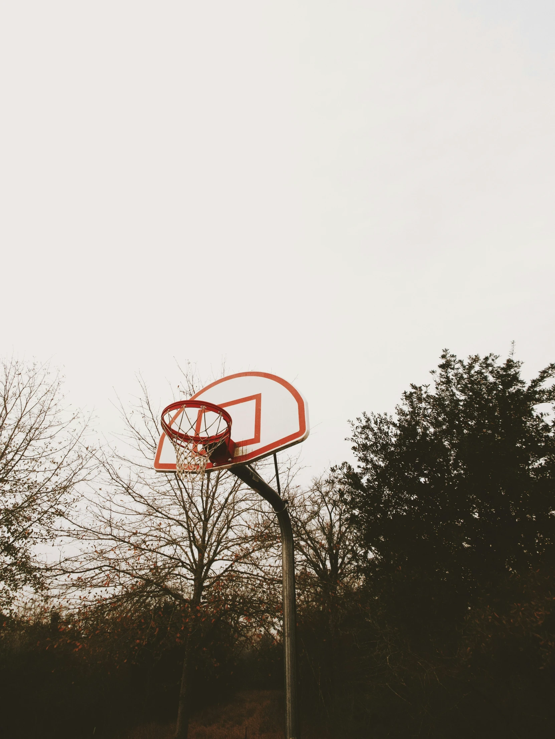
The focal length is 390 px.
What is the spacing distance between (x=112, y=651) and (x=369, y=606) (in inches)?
234

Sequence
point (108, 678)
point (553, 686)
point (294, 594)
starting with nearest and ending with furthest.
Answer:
1. point (294, 594)
2. point (553, 686)
3. point (108, 678)

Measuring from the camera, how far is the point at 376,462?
11.1 m

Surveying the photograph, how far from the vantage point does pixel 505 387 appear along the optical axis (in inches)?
412

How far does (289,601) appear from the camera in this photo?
13.8 ft

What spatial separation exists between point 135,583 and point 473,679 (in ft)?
22.6

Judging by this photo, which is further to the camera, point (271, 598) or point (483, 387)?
point (483, 387)

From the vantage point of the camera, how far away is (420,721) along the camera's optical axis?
8.49 m

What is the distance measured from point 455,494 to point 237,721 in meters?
13.3

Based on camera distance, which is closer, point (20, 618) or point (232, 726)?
point (20, 618)

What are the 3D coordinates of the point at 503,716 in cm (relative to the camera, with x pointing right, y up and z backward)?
(395, -608, -673)

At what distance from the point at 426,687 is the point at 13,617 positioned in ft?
31.6

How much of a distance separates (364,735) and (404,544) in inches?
209

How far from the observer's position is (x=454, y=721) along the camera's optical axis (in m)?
7.70

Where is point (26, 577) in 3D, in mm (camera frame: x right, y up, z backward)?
(-5850, -4847, -8969)

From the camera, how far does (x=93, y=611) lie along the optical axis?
7.88 metres

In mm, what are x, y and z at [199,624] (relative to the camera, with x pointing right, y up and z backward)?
(-1599, -5264, -7934)

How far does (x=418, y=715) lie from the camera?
8.69 metres

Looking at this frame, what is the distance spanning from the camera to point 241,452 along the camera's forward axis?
14.4ft

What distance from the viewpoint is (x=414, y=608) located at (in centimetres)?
862

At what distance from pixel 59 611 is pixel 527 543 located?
1005 centimetres

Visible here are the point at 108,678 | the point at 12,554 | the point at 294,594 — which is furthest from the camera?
the point at 108,678

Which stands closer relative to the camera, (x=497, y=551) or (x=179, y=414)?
(x=179, y=414)
